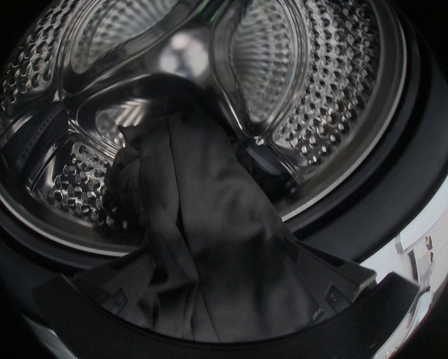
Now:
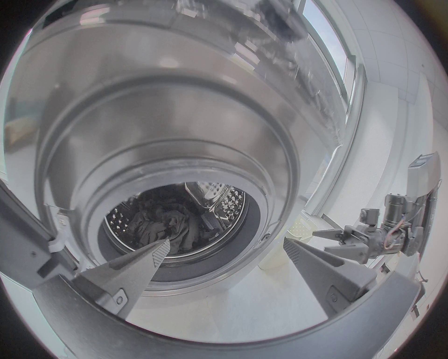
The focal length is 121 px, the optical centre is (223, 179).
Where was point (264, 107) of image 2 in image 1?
out of view
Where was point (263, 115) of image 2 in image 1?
out of view
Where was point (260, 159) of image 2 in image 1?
out of view
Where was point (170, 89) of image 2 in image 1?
out of view
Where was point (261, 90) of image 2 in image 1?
out of view
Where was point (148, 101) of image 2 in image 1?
out of view
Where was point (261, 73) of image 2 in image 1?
out of view
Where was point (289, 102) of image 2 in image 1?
out of view
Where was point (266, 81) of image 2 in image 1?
out of view
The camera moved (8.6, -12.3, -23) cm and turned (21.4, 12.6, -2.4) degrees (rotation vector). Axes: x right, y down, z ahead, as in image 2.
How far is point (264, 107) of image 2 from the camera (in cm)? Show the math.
In image 1: out of view, so can't triangulate
Estimated depth ≈ 10.1 cm
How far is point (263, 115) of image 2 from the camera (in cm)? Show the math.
In image 1: out of view, so can't triangulate
Estimated depth ≈ 10.6 cm
